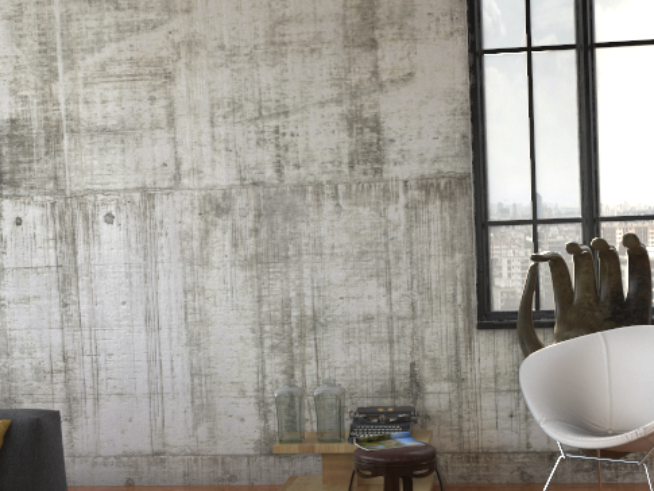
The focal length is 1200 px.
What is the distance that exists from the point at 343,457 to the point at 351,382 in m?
0.55

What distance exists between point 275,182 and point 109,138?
1096 mm

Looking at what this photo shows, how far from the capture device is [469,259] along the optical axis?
7.19 metres

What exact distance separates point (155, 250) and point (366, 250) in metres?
1.33

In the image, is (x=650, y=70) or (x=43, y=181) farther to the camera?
(x=43, y=181)

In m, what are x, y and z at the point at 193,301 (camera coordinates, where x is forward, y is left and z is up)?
(7.45, 0.83, -0.35)

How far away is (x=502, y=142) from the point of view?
285 inches

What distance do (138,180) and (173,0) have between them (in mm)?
1131

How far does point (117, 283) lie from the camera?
7.53 meters

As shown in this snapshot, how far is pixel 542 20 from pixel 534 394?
2.54m

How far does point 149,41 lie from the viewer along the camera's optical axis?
24.5 ft

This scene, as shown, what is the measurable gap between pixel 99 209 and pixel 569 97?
2.99 meters

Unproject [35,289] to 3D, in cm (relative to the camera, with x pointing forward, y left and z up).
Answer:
(761, 186, -28)

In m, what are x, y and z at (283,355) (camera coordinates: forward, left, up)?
(7.37, 0.27, -0.68)

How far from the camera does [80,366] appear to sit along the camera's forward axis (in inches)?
298

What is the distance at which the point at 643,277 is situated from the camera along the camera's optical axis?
6.55m

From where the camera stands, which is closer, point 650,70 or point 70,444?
point 650,70

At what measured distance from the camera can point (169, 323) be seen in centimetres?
748

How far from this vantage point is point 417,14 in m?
7.21

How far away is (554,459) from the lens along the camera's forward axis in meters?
7.13
